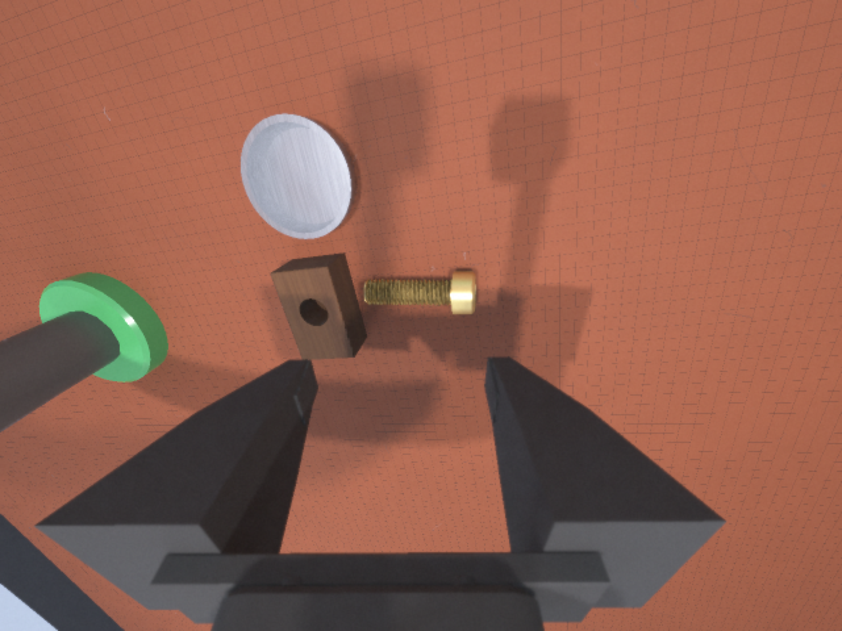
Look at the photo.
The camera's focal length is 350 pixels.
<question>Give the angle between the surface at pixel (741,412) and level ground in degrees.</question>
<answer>0 deg</answer>
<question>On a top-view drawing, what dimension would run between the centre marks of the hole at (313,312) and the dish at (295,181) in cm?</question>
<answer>7 cm</answer>
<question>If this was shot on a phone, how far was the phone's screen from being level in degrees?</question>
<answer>29 deg</answer>
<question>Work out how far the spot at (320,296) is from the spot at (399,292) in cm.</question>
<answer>5 cm</answer>
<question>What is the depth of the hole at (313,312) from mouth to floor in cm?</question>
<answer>2 cm</answer>
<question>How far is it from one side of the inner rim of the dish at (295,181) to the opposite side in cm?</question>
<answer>6 cm</answer>
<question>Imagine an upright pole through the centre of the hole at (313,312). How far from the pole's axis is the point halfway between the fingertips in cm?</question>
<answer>7 cm</answer>
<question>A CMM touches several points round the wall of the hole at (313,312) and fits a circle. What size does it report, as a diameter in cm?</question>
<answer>2 cm</answer>
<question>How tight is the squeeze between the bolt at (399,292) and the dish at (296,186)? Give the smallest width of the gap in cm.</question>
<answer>3 cm</answer>
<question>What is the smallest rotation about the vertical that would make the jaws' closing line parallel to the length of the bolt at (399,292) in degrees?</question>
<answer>2 deg</answer>
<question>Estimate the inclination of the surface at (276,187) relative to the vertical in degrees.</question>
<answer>89 deg</answer>
